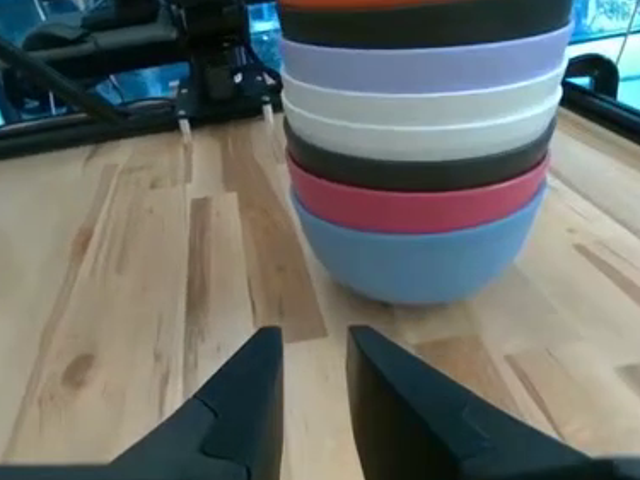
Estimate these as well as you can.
The point at 458,258 closer than 65 centimeters to the lens?
Yep.

Range to the point at 127,132?
Roughly 69.7 centimeters.

Looking at this photo, what's the depth of the point at 173,152?
Roughly 63.4 centimeters.

I need to know: is the point at 89,65 over 240 centimeters from the camera?
Nope.

Tell me the distance from the viewpoint to the point at 516,340.
Roughly 31.4 centimeters.

Which is closer: the point at 637,398, the point at 176,26?
The point at 637,398.

Give me the direct distance from the point at 173,152 to the point at 458,258.
Roughly 43.5 centimeters.

